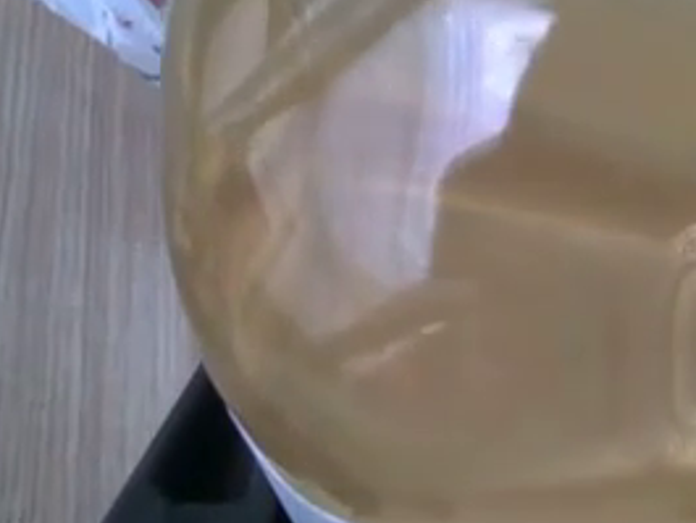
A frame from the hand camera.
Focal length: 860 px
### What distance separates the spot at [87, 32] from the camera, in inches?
approx. 14.9in

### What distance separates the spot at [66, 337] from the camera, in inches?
approx. 12.6in

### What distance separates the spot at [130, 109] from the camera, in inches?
approx. 14.6in

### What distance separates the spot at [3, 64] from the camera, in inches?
approx. 14.1in

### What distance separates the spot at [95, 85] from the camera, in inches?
approx. 14.6in

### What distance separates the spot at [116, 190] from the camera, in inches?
approx. 13.9in

